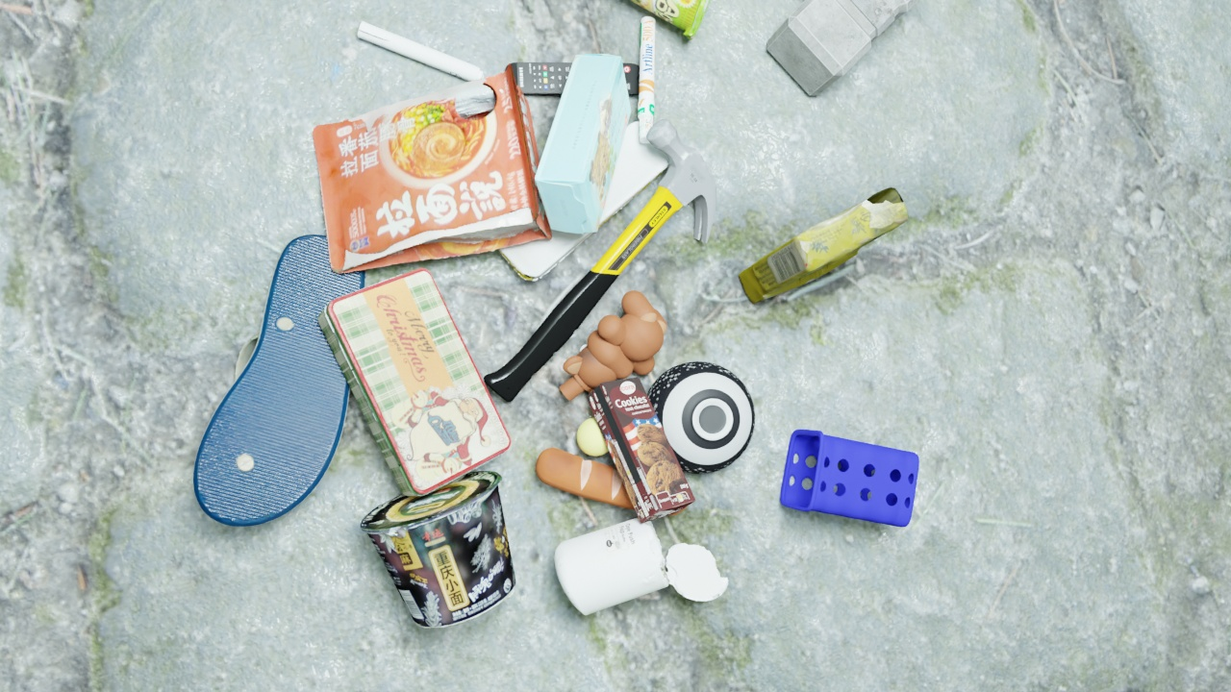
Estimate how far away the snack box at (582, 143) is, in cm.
87.1
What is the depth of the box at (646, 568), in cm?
90.0
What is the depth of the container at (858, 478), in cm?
93.7
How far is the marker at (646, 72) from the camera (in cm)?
93.2
